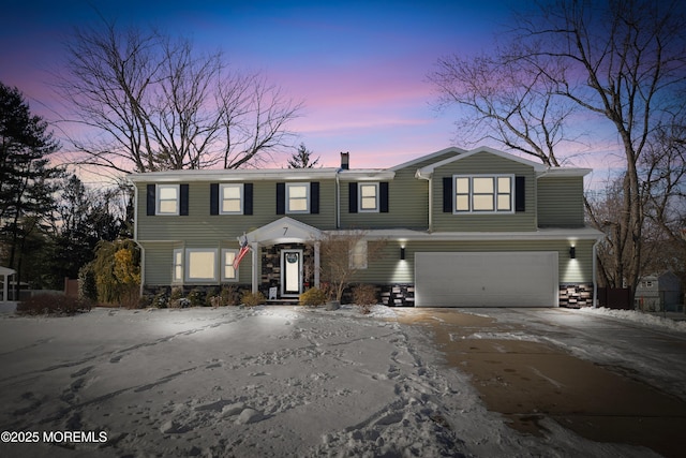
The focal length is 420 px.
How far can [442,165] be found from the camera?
1681cm

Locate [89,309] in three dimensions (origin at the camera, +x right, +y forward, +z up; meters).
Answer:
(-8.39, 14.05, -2.66)

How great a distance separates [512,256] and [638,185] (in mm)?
7729

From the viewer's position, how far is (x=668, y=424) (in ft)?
14.8

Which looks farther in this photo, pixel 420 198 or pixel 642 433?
pixel 420 198

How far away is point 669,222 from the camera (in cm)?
2170

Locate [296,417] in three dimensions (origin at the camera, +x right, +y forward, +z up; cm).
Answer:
(-50, 452, -201)

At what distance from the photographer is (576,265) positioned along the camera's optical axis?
1678cm

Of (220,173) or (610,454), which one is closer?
(610,454)

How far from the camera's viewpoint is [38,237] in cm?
3083

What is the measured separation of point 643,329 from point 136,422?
39.8 feet

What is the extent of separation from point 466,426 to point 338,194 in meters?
14.3

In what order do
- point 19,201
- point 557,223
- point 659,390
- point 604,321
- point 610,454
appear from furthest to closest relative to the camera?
point 19,201 → point 557,223 → point 604,321 → point 659,390 → point 610,454

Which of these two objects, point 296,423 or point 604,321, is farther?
point 604,321

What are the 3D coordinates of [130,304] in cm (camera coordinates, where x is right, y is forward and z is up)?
(-811, 1619, -286)

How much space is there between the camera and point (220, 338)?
9.06 m

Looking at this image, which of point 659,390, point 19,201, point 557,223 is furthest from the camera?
point 19,201

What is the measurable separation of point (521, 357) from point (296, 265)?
11.2 m

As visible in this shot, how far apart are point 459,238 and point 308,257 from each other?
6.09m

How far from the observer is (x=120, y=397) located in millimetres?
5148

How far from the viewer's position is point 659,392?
18.6 feet

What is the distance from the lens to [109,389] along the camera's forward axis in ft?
17.9

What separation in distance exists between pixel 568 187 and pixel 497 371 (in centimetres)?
1367
